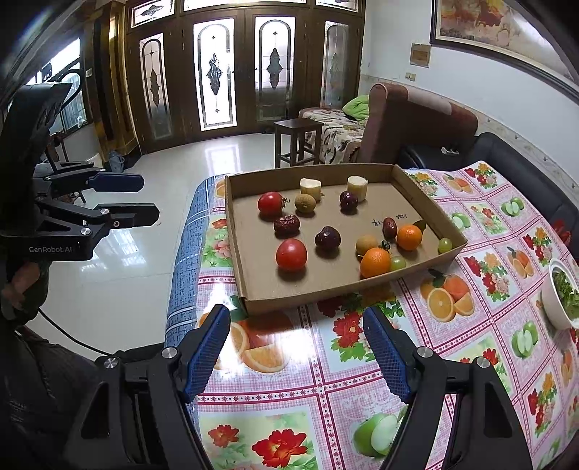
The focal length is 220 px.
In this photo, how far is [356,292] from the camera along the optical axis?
23.1cm

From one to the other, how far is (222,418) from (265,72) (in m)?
3.224

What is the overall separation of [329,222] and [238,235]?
12.1cm

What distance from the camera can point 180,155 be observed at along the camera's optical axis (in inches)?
93.11

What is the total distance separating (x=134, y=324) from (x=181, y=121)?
2685 mm

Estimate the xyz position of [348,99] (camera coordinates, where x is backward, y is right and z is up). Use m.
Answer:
(-2.763, 0.804, 2.266)

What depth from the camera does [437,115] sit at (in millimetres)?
1078

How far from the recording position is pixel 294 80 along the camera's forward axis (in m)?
2.387

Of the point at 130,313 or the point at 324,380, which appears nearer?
the point at 324,380

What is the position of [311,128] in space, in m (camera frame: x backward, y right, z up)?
(-1.663, 0.131, 1.000)

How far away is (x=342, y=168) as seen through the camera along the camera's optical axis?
34.8 cm

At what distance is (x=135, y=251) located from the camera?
4.154ft

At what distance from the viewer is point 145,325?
0.929 meters

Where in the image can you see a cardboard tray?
[239,253]

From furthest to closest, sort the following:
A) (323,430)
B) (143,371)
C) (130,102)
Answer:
(130,102) > (323,430) > (143,371)

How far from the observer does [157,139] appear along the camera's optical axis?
242.7 centimetres

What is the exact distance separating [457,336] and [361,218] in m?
0.205
